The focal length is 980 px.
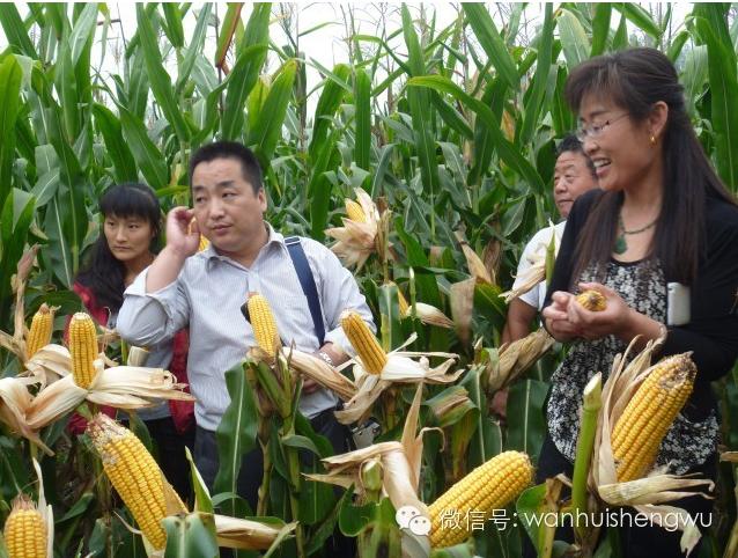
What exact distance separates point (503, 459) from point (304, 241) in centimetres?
123

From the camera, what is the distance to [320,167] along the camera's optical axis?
13.5 feet

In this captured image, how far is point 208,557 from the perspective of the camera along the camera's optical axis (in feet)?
5.71

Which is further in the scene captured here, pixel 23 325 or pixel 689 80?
pixel 689 80

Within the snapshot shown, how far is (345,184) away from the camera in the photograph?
4.30 metres

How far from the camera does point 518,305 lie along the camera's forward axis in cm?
311

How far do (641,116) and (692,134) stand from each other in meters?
0.17

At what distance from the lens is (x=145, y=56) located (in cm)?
375

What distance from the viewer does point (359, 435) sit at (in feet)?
10.0

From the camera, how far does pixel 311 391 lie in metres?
2.71

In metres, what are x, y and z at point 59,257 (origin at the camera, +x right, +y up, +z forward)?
(-1.14, 0.08, 3.60)

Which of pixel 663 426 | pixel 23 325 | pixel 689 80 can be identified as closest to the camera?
pixel 663 426

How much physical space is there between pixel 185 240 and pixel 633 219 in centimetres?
125

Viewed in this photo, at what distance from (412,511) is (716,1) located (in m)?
2.21

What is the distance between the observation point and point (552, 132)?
4.21 meters

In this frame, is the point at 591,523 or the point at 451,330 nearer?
the point at 591,523

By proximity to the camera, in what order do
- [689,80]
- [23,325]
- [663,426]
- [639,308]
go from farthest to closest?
1. [689,80]
2. [23,325]
3. [639,308]
4. [663,426]

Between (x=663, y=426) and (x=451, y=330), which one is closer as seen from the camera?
(x=663, y=426)

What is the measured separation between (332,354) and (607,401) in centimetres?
95

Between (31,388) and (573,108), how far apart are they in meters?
1.80

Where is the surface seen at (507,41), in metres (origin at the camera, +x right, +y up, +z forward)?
(0.64, 1.10, 4.53)

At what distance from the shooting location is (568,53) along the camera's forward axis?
3879mm

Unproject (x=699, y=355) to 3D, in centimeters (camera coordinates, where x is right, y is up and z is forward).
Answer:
(72, -17, 213)
